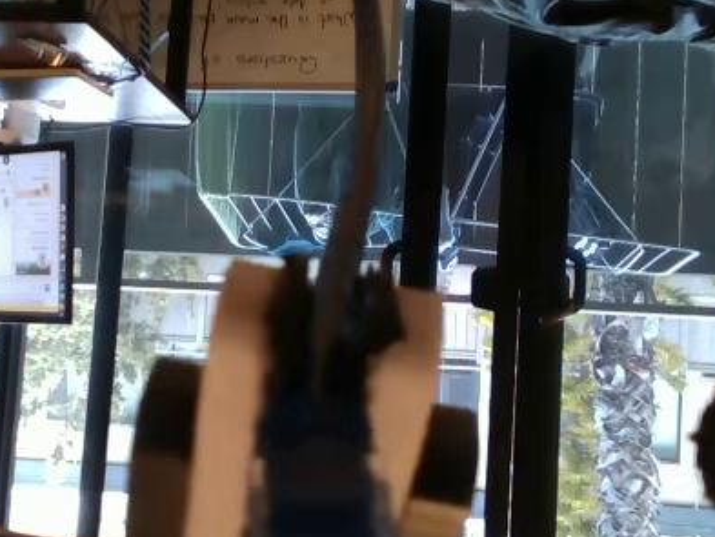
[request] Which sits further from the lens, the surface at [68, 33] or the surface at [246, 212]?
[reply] The surface at [246, 212]
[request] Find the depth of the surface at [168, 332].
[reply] Approx. 2.99 m
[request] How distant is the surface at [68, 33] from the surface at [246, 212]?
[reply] Approx. 1.38 m
